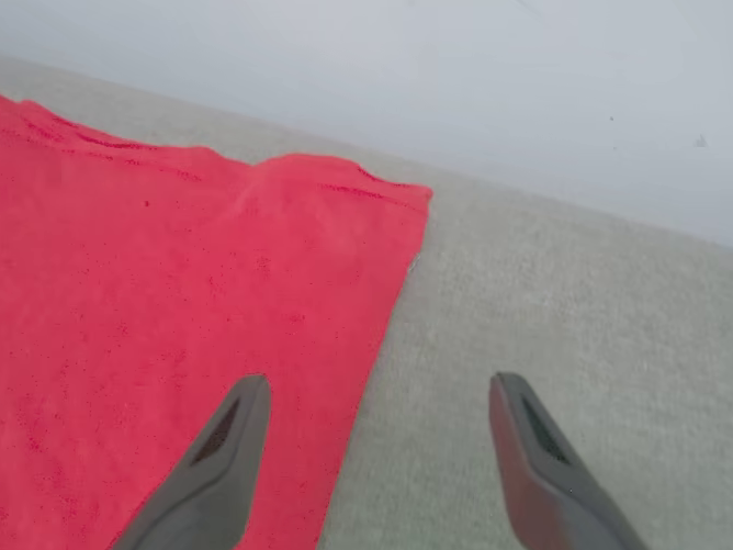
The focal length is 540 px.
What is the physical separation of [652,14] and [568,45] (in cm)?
5.3

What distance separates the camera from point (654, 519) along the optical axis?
0.673 feet

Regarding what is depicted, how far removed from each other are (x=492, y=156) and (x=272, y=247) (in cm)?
27.7

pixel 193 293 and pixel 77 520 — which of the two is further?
pixel 193 293

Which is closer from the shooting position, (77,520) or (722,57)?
(77,520)

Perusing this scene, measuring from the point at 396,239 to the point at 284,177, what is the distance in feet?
0.230

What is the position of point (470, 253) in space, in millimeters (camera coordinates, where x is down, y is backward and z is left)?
(-11, -274, -52)

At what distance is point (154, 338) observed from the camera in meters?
0.234

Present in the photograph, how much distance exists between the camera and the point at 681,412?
23.3 centimetres

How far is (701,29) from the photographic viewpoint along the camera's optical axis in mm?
346

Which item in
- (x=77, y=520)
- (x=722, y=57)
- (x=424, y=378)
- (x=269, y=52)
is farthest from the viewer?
(x=269, y=52)

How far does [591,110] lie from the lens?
41.6cm

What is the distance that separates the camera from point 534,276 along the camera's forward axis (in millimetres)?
269

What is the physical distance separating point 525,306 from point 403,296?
0.191 ft

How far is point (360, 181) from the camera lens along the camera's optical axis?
295mm

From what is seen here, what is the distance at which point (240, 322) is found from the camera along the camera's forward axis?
0.240m

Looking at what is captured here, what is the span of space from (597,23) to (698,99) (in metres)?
0.095

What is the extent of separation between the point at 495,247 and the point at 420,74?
0.210m

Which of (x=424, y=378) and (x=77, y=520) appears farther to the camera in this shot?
(x=424, y=378)

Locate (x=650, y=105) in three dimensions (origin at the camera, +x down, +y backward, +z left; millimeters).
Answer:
(-124, -400, -208)

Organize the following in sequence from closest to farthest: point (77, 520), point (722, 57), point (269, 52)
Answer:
point (77, 520) → point (722, 57) → point (269, 52)

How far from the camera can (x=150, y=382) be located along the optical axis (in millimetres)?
222

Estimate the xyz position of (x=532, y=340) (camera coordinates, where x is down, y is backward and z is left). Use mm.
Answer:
(30, -246, -75)
